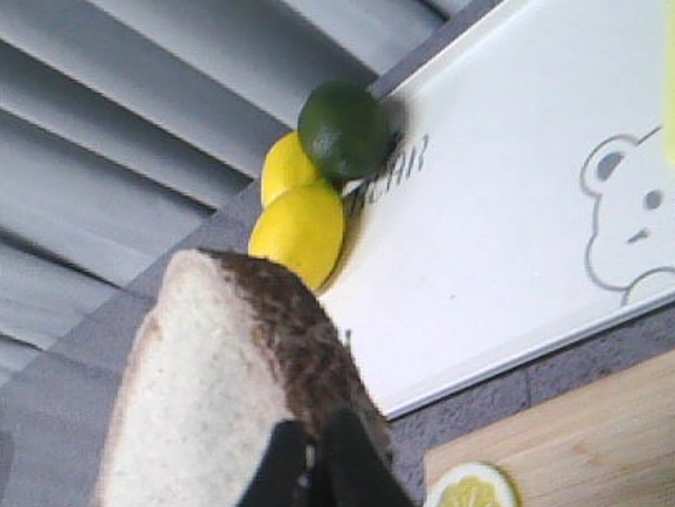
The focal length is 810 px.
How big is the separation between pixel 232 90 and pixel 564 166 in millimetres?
343

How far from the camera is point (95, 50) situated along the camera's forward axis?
69.4 cm

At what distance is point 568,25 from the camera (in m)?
0.498

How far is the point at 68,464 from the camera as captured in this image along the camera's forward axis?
84.4 cm

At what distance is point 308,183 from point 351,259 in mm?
64

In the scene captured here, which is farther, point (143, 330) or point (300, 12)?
point (300, 12)

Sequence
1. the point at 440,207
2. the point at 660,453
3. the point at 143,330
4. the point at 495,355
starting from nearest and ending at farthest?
1. the point at 143,330
2. the point at 660,453
3. the point at 495,355
4. the point at 440,207

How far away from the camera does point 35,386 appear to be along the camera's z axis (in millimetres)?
1061

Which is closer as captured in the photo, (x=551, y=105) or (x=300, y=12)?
(x=551, y=105)

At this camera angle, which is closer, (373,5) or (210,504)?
(210,504)

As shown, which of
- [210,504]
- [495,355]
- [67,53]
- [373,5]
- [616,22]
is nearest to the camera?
[210,504]

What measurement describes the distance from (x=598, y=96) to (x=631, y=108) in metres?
0.028

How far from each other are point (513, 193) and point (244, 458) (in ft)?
1.183

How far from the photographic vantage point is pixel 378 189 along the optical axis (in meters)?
0.588

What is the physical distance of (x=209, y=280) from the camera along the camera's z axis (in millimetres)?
159

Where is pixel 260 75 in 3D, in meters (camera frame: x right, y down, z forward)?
(-0.065, -0.149, 0.681)

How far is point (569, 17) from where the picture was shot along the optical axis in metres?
0.501

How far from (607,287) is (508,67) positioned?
19.5cm

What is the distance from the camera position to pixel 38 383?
1051 millimetres

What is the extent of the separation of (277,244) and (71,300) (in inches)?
19.91

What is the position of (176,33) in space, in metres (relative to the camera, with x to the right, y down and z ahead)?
(-0.128, -0.174, 0.644)

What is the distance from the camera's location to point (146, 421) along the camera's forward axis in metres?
0.183

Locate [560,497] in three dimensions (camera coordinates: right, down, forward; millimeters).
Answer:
(92, 101, 342)
